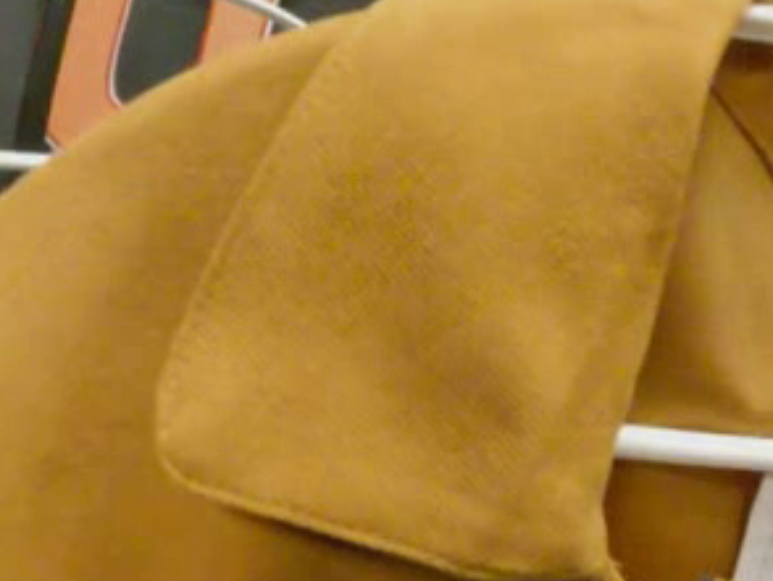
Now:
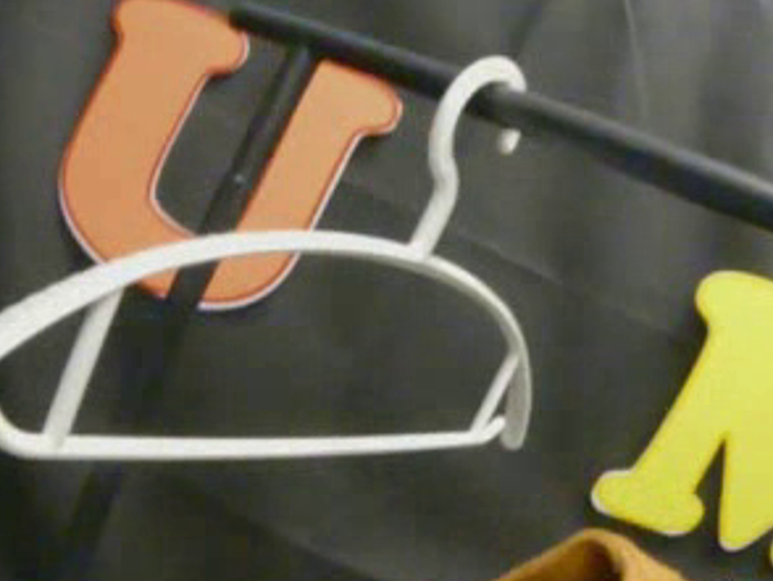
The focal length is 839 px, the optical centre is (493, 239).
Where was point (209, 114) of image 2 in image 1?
[154, 10]
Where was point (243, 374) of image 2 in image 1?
hidden
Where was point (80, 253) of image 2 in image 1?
hidden
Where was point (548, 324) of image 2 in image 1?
hidden
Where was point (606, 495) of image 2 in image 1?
hidden
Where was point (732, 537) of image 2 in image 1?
hidden
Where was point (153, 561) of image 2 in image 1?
hidden
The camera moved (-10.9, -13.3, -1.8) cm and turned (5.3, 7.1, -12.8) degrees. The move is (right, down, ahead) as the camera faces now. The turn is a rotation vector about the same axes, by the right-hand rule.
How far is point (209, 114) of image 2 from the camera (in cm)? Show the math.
In image 1: (154, 10)
Lens distortion: too large to triangulate
Depth by eye: about 74.1 cm
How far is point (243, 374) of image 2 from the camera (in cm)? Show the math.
In image 1: hidden, so can't triangulate
Depth by eye: about 71.5 cm
